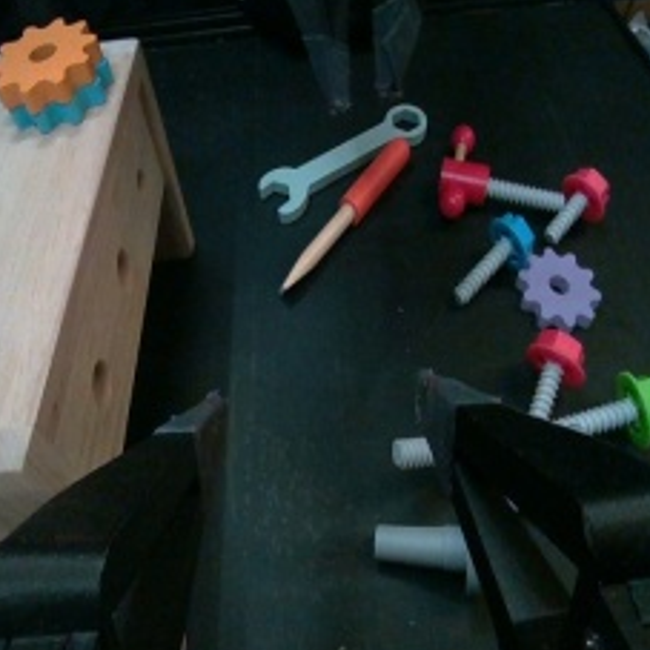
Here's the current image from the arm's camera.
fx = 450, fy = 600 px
The tabletop at <290, 453> nearer to the lens than pixel <227, 628>?
No
Is pixel <362, 284> out past 10 cm from the camera?
Yes
Compute the depth of pixel <158, 333> in camera coordinates. Answer in cm.
28.3
Is the distance from the camera to pixel <405, 559> smaller than the distance from the camera to pixel <241, 353>?
Yes
Check whether pixel <201, 350> lies at a greater depth than pixel <227, 536>.
Yes
Based on this photo, what's the distance between pixel <405, 559> and the tabletop at <290, 453>, in cm?
7.3
